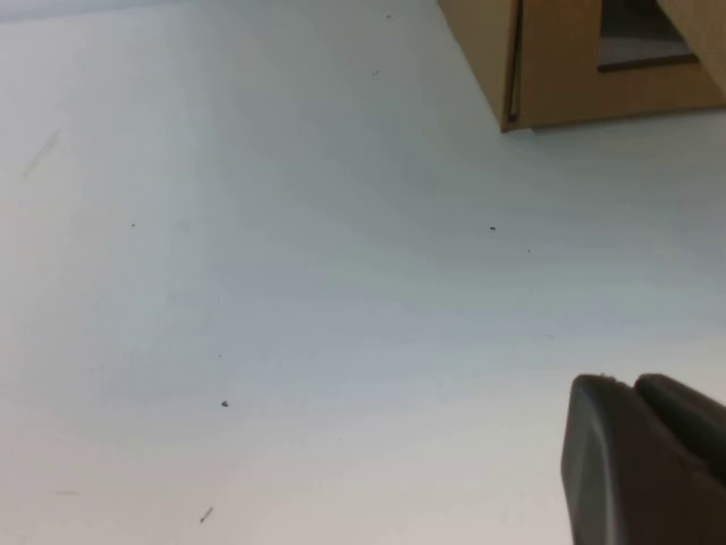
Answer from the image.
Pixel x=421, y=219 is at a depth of 42 cm.
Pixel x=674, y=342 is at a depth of 33 cm.
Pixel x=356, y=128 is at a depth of 51 cm.
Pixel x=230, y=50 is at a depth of 65 cm.
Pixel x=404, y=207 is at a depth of 43 cm.
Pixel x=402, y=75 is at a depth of 57 cm.
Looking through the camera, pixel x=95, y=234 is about 44 cm away.
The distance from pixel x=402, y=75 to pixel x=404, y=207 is 19 cm.
